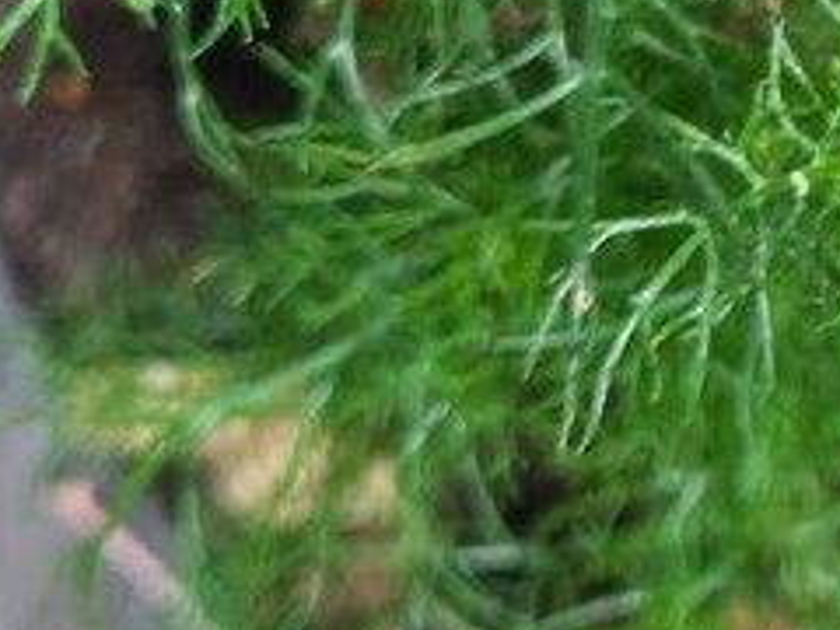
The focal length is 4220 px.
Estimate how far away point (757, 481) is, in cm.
33.1
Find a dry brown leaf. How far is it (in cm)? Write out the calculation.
Pixel: (236, 449)
Edge pixels: (75, 386), (393, 512)
Span in pixels = √((393 - 75)² + (512 - 386)²) = 342 px
Real span ≈ 2.9 cm
Distance from the camera = focal length · real span / span in pixels = 4220 · 2.9 / 342 = 35.8 cm
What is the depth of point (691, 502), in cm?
33.2
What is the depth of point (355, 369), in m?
0.336
